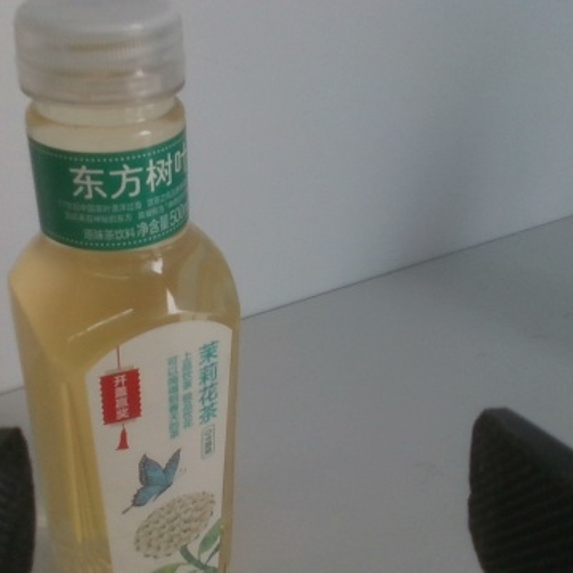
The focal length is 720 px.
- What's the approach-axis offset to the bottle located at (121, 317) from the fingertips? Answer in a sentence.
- Ignoring sideways offset, the bottle located at (121, 317) is ahead of the fingertips along the gripper's axis by 0.067 meters.
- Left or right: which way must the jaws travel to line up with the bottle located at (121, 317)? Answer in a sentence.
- Relative to the end effector, the bottle located at (121, 317) falls on the left.
